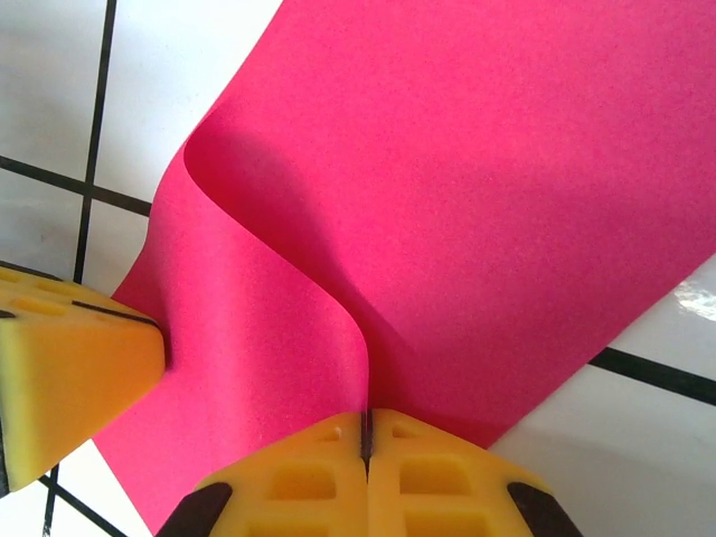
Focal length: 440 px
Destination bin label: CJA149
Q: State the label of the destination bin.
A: CJA149
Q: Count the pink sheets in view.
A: There is one pink sheet.
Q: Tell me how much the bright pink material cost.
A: Can't tell from the photo.
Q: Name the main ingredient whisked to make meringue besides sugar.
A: Egg whites
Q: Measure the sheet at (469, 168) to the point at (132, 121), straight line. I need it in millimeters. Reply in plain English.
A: 93 mm or so.
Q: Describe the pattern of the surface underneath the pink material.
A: It is white with a grid of black lines.
